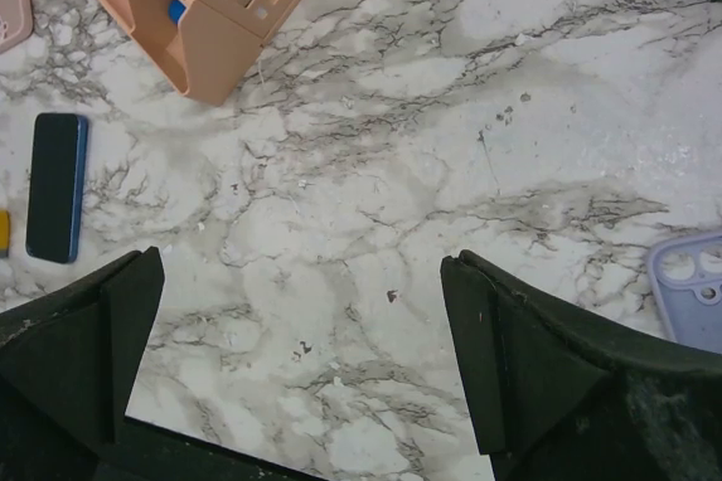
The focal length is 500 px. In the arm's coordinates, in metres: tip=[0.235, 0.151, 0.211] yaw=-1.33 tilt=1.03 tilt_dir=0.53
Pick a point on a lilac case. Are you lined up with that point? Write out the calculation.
Lilac case: pixel (684, 267)
Where the gripper would land if it went straight down: (447, 252)
Gap right in the image ≈ 0.130 m
Gap up in the image ≈ -0.009 m
Image right, in the arm's axes = (cos(yaw), sin(yaw)) = (cos(-1.33), sin(-1.33)) = (0.238, -0.971)
Image up, in the arm's axes = (-sin(yaw), cos(yaw)) = (0.971, 0.238)
Move = gap right × image right + gap up × image up = 0.130 × (0.238, -0.971) + (-0.009) × (0.971, 0.238) = (0.022, -0.128) m
Goal = tip + move = (0.235, 0.151) + (0.022, -0.128) = (0.257, 0.023) m
Length of the move = √(0.022² + (-0.128)²) = 0.130 m
Lined up (within 0.02 m)? 0.130 ≥ 0.02, so no
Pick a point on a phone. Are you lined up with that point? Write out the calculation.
Phone: pixel (59, 132)
Where the gripper would land if it went straight down: (447, 252)
Gap right in the image ≈ -0.367 m
Gap up in the image ≈ 0.121 m
Image right, in the arm's axes = (cos(yaw), sin(yaw)) = (cos(-1.33), sin(-1.33)) = (0.238, -0.971)
Image up, in the arm's axes = (-sin(yaw), cos(yaw)) = (0.971, 0.238)
Move = gap right × image right + gap up × image up = -0.367 × (0.238, -0.971) + 0.121 × (0.971, 0.238) = (0.030, 0.385) m
Goal = tip + move = (0.235, 0.151) + (0.030, 0.385) = (0.265, 0.536) m
Length of the move = √(0.030² + 0.385²) = 0.386 m
Lined up (within 0.02 m)? 0.386 ≥ 0.02, so no
